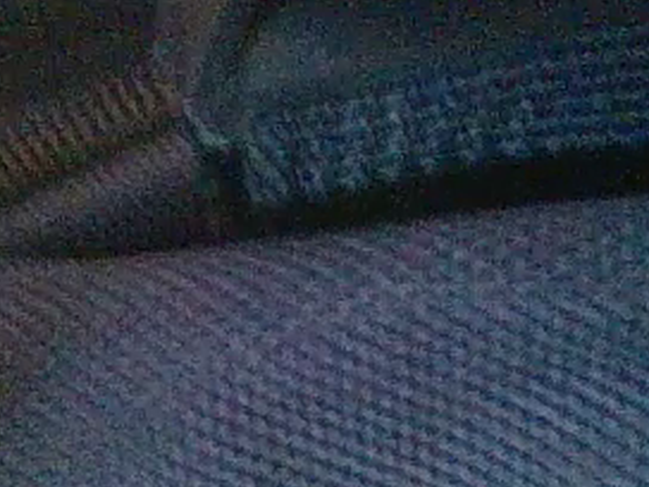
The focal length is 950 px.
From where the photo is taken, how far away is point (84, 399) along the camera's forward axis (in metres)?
0.053

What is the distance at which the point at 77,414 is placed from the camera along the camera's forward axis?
0.053 meters

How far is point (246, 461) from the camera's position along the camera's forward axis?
51mm

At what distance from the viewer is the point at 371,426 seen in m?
0.052

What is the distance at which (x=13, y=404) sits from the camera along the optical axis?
53mm

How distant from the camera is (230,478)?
0.168 ft

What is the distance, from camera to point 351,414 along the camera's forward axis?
52mm
